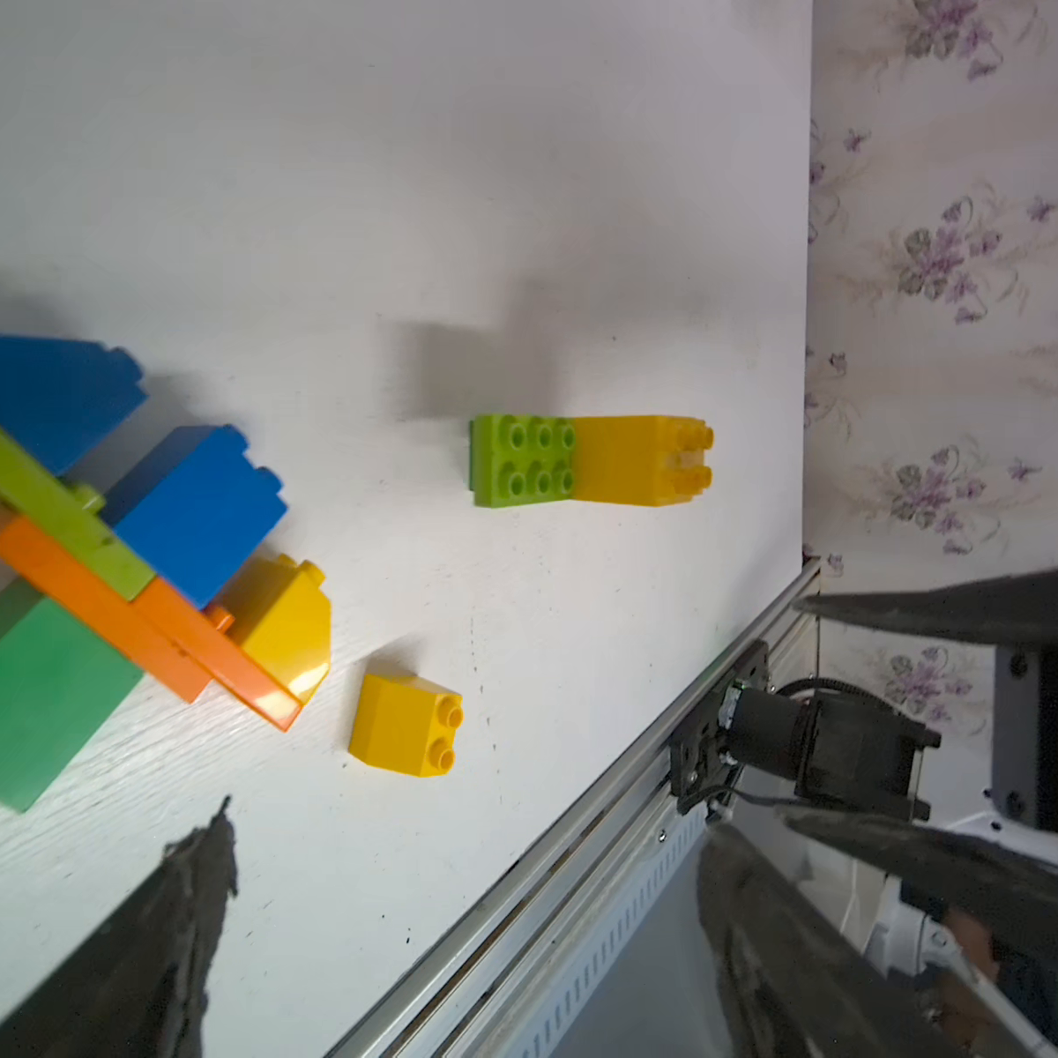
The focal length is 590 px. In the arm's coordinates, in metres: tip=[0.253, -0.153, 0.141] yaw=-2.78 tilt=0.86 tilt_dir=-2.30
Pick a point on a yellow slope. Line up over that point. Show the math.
Yellow slope: pixel (284, 629)
Where the gripper would land: (202, 682)
Offset right in the image ≈ 0.025 m
Offset up in the image ≈ 0.010 m
Image right, in the arm's axes = (cos(yaw), sin(yaw)) = (cos(-2.78), sin(-2.78)) = (-0.935, -0.354)
Image up, in the arm's axes = (-sin(yaw), cos(yaw)) = (0.354, -0.935)
Move = offset right * image right + offset up * image up = 0.025 * (-0.935, -0.354) + 0.010 * (0.354, -0.935) = (-0.020, -0.018) m
New position = tip + move = (0.253, -0.153) + (-0.020, -0.018) = (0.233, -0.171) m
Length of the move = sqrt((-0.020)^2 + (-0.018)^2) = 0.027 m
Lined up already (within 0.02 m)? 0.027 >= 0.02, so no
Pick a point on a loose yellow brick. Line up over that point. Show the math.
Loose yellow brick: pixel (406, 723)
Where the gripper would land: (202, 682)
Offset right in the image ≈ 0.084 m
Offset up in the image ≈ -0.041 m
Image right, in the arm's axes = (cos(yaw), sin(yaw)) = (cos(-2.78), sin(-2.78)) = (-0.935, -0.354)
Image up, in the arm's axes = (-sin(yaw), cos(yaw)) = (0.354, -0.935)
Move = offset right * image right + offset up * image up = 0.084 * (-0.935, -0.354) + (-0.041) * (0.354, -0.935) = (-0.093, 0.009) m
New position = tip + move = (0.253, -0.153) + (-0.093, 0.009) = (0.160, -0.144) m
Length of the move = sqrt((-0.093)^2 + 0.009^2) = 0.093 m
Lined up already (within 0.02 m)? 0.093 >= 0.02, so no
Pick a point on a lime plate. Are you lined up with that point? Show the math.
Lime plate: pixel (522, 457)
Where the gripper would land: (202, 682)
Offset right in the image ≈ 0.109 m
Offset up in the image ≈ 0.059 m
Image right, in the arm's axes = (cos(yaw), sin(yaw)) = (cos(-2.78), sin(-2.78)) = (-0.935, -0.354)
Image up, in the arm's axes = (-sin(yaw), cos(yaw)) = (0.354, -0.935)
Move = offset right * image right + offset up * image up = 0.109 * (-0.935, -0.354) + 0.059 * (0.354, -0.935) = (-0.081, -0.094) m
New position = tip + move = (0.253, -0.153) + (-0.081, -0.094) = (0.172, -0.247) m
Length of the move = sqrt((-0.081)^2 + (-0.094)^2) = 0.124 m
Lined up (within 0.02 m)? 0.124 >= 0.02, so no
